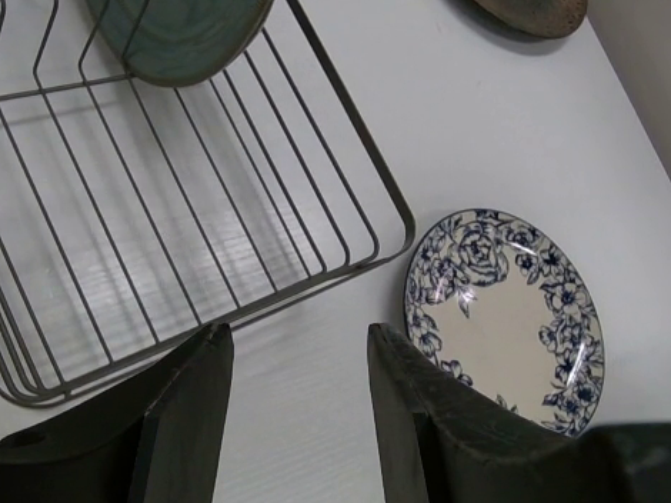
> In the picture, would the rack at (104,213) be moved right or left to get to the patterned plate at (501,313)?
Right.
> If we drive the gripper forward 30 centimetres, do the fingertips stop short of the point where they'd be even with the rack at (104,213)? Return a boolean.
False
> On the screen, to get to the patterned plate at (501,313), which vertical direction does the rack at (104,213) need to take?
Down.
